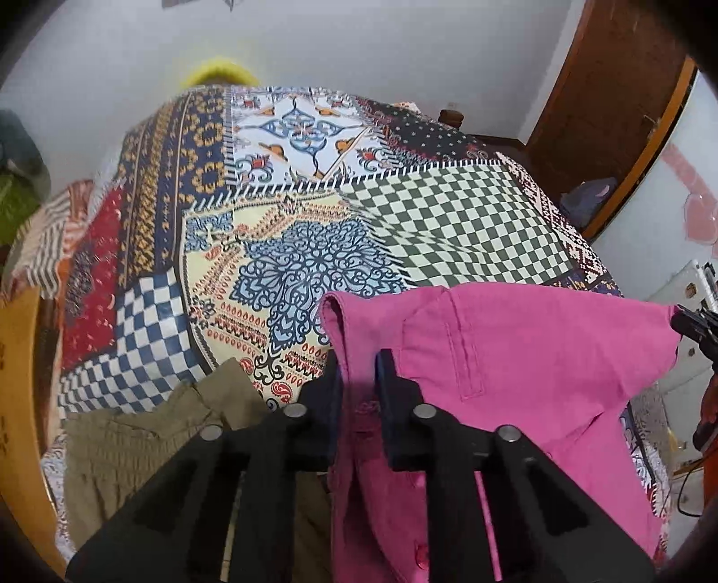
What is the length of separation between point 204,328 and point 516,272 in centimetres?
31.7

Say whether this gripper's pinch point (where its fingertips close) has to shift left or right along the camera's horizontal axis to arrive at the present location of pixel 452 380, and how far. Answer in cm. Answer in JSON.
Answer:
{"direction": "right", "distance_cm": 4.5}

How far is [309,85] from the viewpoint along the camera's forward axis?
0.951 metres

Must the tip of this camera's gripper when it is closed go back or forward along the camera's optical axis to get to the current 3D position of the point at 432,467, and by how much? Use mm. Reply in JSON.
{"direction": "back", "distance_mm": 74}

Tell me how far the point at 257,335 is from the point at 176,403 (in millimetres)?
82

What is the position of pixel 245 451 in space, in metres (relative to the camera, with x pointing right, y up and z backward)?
(-0.032, -0.045, -0.062)

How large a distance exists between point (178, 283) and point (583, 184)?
1963 millimetres

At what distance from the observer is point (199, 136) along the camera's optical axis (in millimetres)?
263

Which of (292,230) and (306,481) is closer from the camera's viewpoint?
(306,481)

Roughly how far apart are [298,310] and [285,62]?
1.146m

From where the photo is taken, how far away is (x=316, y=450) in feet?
0.215

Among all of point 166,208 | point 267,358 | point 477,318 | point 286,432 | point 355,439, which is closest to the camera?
point 286,432

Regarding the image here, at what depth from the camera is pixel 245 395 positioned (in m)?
0.169

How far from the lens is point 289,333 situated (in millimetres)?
187

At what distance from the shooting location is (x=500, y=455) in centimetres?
5.5

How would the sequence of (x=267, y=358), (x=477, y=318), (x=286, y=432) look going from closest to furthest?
(x=286, y=432), (x=477, y=318), (x=267, y=358)

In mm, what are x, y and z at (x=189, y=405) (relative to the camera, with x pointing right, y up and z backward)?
(-117, -79, -150)

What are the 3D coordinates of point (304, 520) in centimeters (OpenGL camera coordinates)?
(-3.3, -13.6, -11.8)

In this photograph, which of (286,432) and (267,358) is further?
(267,358)

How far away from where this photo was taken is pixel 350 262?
20.9 cm

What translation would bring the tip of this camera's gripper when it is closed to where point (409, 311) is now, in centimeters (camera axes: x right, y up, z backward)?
(2.4, 2.4, 0.0)

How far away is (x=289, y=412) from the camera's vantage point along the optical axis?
0.247 ft

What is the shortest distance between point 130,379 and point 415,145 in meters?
0.434

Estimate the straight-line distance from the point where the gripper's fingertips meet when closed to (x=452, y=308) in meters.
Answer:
0.053

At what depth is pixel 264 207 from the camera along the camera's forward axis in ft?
0.854

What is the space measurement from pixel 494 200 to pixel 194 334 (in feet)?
1.201

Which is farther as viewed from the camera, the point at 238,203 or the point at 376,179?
the point at 376,179
